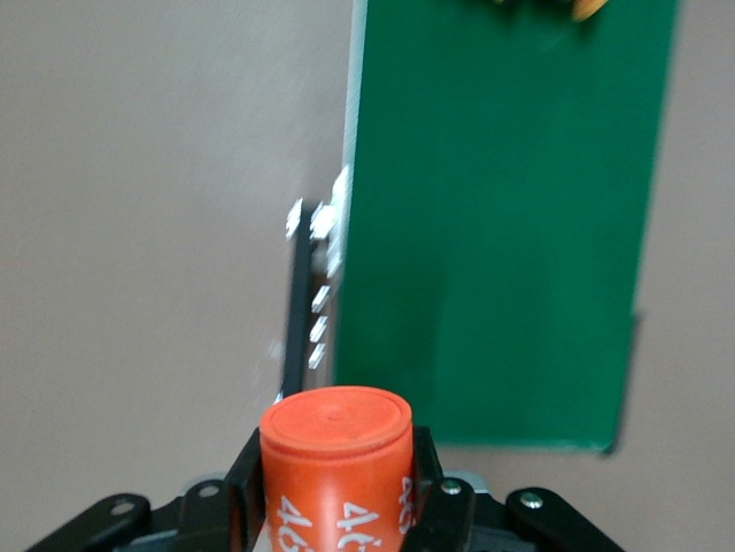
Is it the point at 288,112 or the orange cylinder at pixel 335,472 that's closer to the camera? the orange cylinder at pixel 335,472
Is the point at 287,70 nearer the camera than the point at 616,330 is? nope
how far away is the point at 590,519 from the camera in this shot 30.9 cm
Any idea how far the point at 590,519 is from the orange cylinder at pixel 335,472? 28.6 cm
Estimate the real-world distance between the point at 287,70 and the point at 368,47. 8.2 cm
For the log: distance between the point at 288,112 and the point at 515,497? 23.6 cm
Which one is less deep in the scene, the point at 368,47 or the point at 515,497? the point at 515,497
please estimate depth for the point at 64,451 27.9 cm
